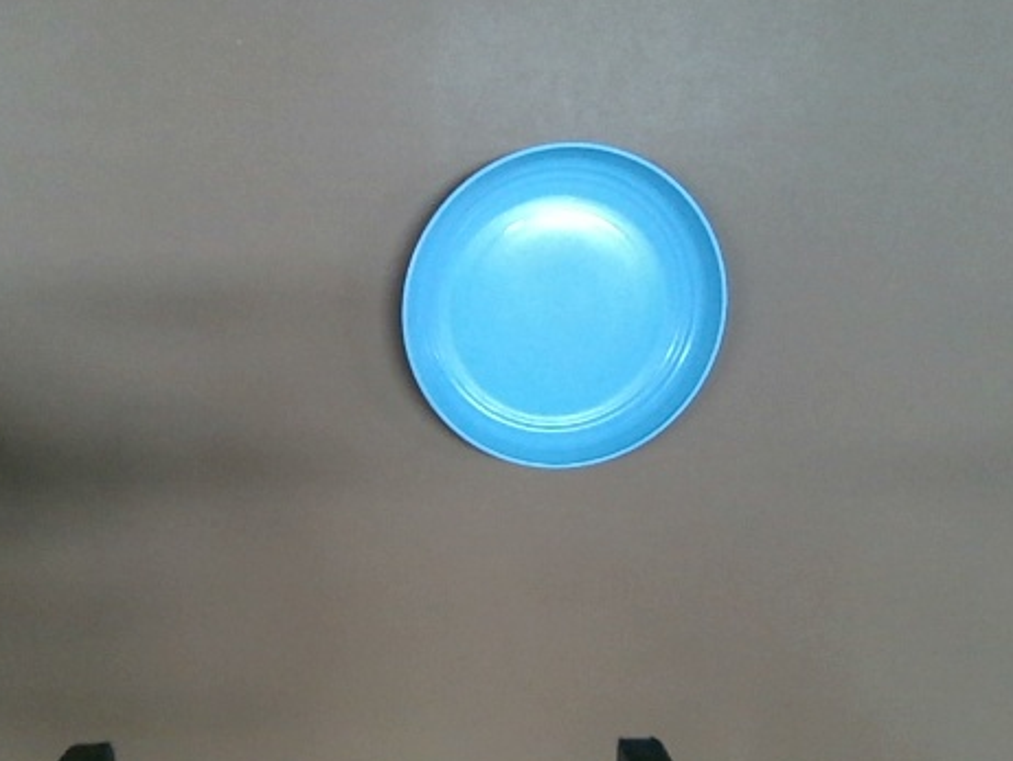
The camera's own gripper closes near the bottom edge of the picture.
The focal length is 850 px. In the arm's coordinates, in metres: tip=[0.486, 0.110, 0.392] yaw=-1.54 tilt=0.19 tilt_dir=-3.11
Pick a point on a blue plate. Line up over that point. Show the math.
Blue plate: at (564, 299)
Going straight down, the gripper lands at: (401, 352)
Gap right in the image ≈ 0.103 m
Gap up in the image ≈ 0.033 m
Image right, in the arm's axes = (cos(yaw), sin(yaw)) = (cos(-1.54), sin(-1.54)) = (0.031, -1.000)
Image up, in the arm's axes = (-sin(yaw), cos(yaw)) = (1.000, 0.031)
Move = gap right × image right + gap up × image up = 0.103 × (0.031, -1.000) + 0.033 × (1.000, 0.031) = (0.036, -0.102) m
New position = tip + move = (0.486, 0.110) + (0.036, -0.102) = (0.522, 0.008) m
Length of the move = √(0.036² + (-0.102)²) = 0.108 m
Lined up already (within 0.02 m)? 0.108 ≥ 0.02, so no
